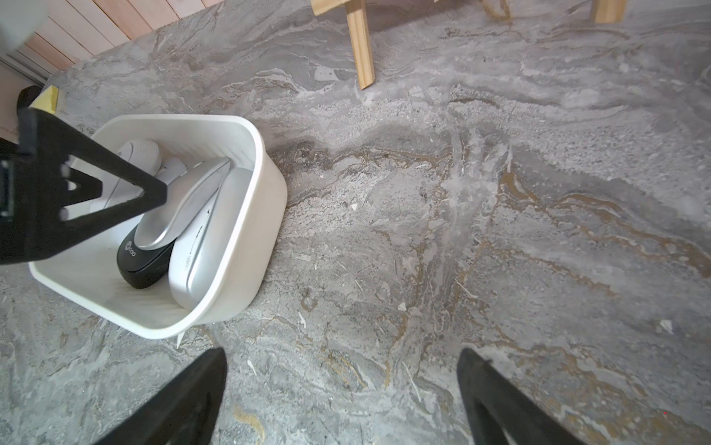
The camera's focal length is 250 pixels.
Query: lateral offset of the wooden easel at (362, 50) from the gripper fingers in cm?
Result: Right by 1.8 centimeters.
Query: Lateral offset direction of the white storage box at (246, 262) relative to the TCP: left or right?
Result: Left.
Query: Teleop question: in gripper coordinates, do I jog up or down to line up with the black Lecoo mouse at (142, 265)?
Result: Down.
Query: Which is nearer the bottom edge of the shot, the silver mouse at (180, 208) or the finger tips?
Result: The finger tips.
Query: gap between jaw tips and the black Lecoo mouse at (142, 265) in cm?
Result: 23.7 centimeters.
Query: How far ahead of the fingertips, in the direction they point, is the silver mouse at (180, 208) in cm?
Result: 13.0 centimeters.
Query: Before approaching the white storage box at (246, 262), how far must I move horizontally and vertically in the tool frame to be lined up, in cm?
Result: Left by 7.4 centimeters, then down by 2.5 centimeters.
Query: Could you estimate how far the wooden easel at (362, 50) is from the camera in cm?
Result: 23.2 centimeters.
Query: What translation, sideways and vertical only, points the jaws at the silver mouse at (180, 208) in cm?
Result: Left by 13.8 centimeters, then up by 0.1 centimeters.
